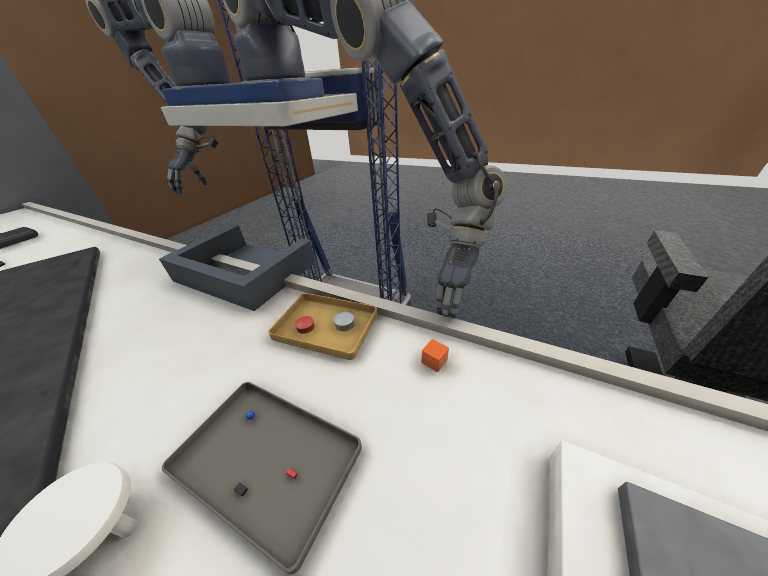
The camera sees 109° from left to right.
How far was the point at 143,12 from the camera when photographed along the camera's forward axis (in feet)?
2.295

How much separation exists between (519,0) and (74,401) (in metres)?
5.136

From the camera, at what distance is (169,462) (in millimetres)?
359

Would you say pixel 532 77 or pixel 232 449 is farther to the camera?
pixel 532 77

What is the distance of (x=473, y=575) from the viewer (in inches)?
10.70

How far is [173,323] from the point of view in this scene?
1.946ft

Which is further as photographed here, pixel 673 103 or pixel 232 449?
pixel 673 103

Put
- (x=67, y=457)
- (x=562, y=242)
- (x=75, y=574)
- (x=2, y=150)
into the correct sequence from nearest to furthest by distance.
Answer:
(x=75, y=574)
(x=67, y=457)
(x=2, y=150)
(x=562, y=242)

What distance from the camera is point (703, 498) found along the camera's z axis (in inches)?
10.81

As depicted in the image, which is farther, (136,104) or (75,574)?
(136,104)

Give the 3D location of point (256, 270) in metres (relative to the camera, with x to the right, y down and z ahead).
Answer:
(-0.283, -0.039, 0.615)

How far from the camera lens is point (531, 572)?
10.69 inches

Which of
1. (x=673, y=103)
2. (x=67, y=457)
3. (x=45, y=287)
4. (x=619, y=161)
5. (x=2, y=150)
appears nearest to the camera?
(x=67, y=457)

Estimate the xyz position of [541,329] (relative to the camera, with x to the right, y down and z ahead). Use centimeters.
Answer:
(87.5, 23.1, 153.8)

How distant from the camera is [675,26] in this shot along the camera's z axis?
295.5cm

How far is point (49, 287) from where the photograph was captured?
0.687 meters

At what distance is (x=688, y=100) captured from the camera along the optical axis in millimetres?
3197

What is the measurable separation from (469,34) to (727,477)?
5.019 m

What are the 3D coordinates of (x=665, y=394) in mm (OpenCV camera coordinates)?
(403, 153, 396)

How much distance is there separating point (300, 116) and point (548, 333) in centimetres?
153.8

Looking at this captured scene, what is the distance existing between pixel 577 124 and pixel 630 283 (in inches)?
120.76

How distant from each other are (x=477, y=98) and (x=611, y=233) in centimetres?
292.6

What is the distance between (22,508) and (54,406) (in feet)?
0.503
